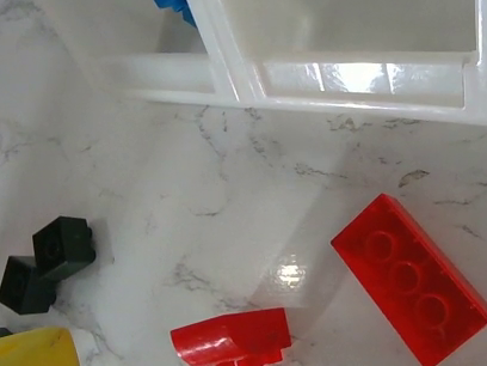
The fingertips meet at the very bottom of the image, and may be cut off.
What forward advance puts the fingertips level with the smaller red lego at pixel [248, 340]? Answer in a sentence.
Looking down the gripper's axis, the fingertips are behind the smaller red lego at pixel [248, 340] by 8.4cm.
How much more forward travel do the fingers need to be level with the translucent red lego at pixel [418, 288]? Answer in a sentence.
Only counting the approach direction, the translucent red lego at pixel [418, 288] is forward of the fingertip plane by 8.0cm.
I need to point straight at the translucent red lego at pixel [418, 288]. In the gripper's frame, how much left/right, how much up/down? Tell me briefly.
Shift 4.3cm right and 4.6cm down.
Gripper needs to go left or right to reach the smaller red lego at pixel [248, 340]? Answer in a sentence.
To grasp the smaller red lego at pixel [248, 340], the jaws have to slide left.
